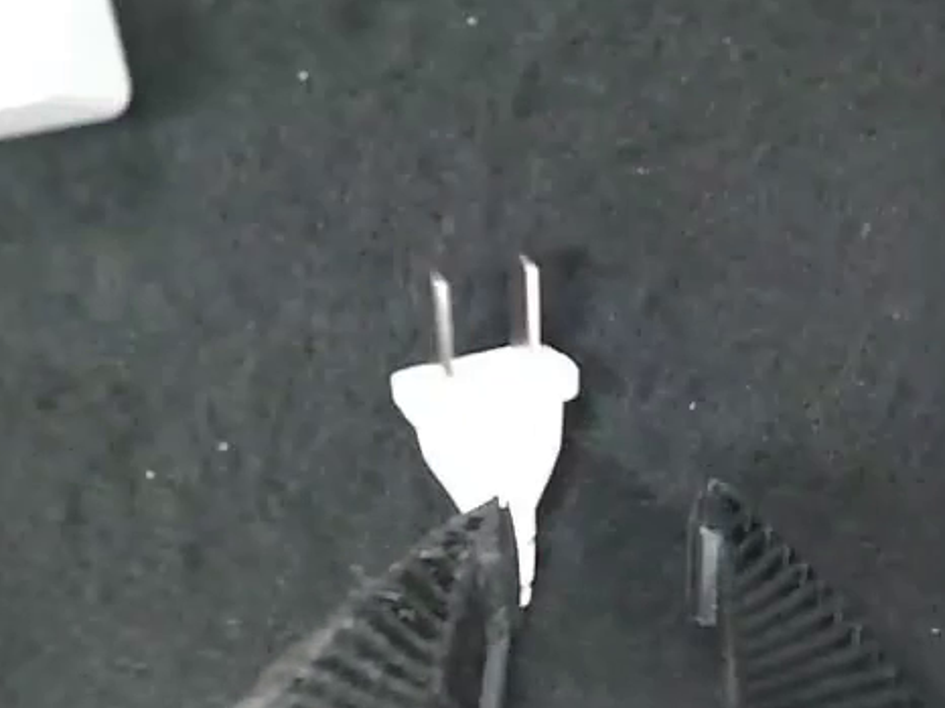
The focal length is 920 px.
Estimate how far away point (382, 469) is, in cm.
13.5
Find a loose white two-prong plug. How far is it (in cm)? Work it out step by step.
Position in the image: (485, 416)
Edges: (424, 462), (565, 404)
Apparent span = sqrt((565 - 424)^2 + (462 - 404)^2) = 152 px
Actual span ≈ 2.2 cm
Depth = focal length * actual span / apparent span = 920 * 2.2 / 152 = 13.3 cm
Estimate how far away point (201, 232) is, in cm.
12.7
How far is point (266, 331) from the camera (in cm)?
13.0
